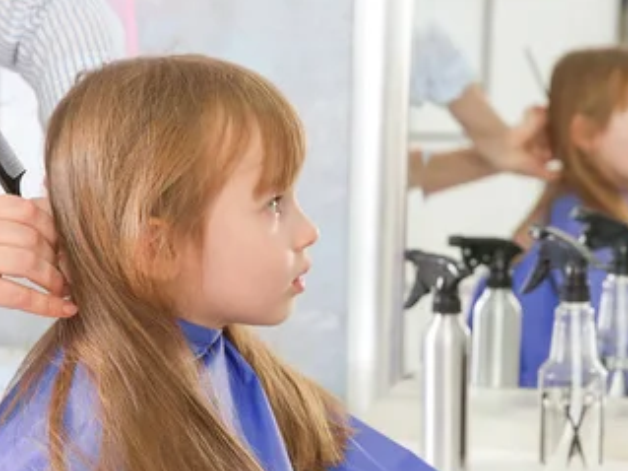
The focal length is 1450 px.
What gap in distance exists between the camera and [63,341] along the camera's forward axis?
4.11 ft

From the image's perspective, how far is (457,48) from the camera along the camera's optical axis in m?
1.88

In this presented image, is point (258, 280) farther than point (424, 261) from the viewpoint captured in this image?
No

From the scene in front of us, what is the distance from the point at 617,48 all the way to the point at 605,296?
310mm

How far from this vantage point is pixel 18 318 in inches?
84.7

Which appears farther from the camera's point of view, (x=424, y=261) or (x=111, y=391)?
(x=424, y=261)

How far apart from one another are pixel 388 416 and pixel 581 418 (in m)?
0.31

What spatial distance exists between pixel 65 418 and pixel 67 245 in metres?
0.15

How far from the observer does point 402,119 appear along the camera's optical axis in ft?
6.27

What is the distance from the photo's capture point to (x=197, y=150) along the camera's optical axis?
120 centimetres

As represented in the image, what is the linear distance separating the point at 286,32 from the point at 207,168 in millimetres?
820

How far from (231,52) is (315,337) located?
41 cm

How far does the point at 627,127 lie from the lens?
180 cm

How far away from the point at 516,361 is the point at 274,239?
2.39 ft

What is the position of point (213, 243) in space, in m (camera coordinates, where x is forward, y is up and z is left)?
(1.22, -0.01, 0.08)

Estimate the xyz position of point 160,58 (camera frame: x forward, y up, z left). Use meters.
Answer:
(1.26, 0.15, 0.13)

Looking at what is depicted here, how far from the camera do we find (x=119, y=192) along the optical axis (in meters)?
1.19

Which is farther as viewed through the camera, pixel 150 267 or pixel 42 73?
pixel 42 73

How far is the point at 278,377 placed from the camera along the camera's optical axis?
1377 millimetres

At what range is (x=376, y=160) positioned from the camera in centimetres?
193

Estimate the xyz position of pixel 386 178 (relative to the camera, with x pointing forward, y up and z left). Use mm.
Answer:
(1928, 76, -97)
